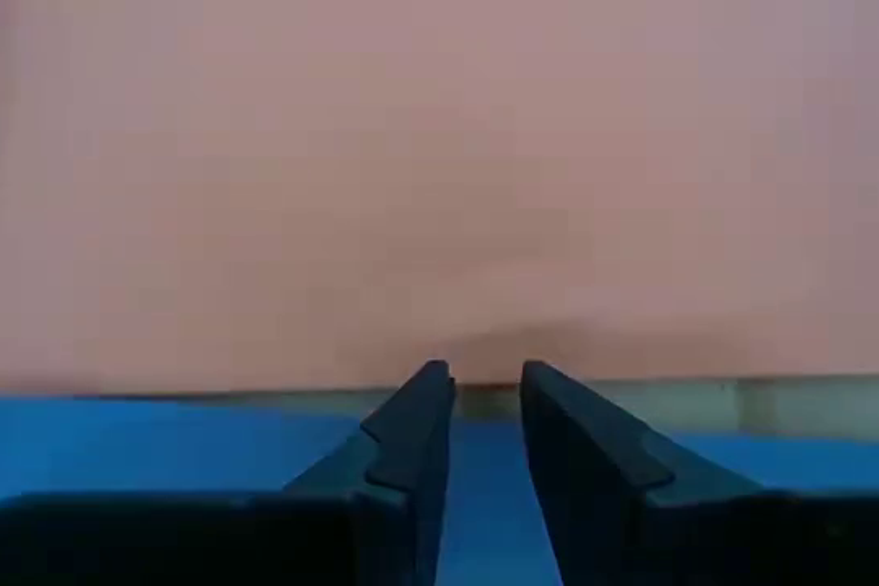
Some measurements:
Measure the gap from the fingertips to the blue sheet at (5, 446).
4.3 inches
